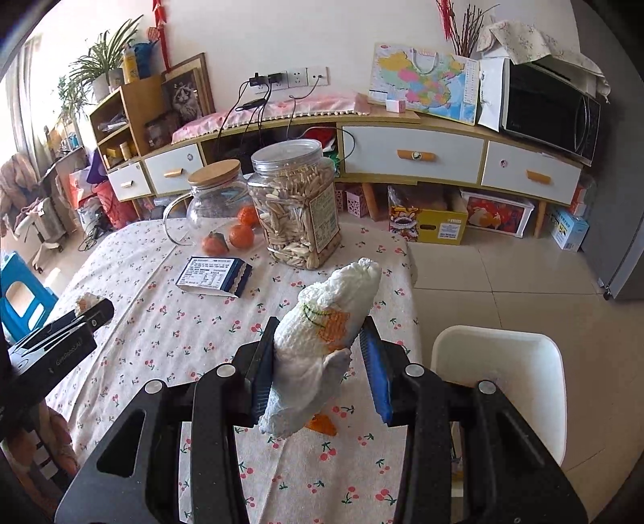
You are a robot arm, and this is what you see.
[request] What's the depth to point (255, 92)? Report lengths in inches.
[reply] 34.5 in
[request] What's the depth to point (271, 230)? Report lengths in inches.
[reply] 12.2 in
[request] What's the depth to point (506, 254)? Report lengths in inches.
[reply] 28.9 in
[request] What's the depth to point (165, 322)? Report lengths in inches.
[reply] 11.2 in
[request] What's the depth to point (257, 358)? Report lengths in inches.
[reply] 3.4 in
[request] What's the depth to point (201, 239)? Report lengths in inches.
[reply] 14.0 in
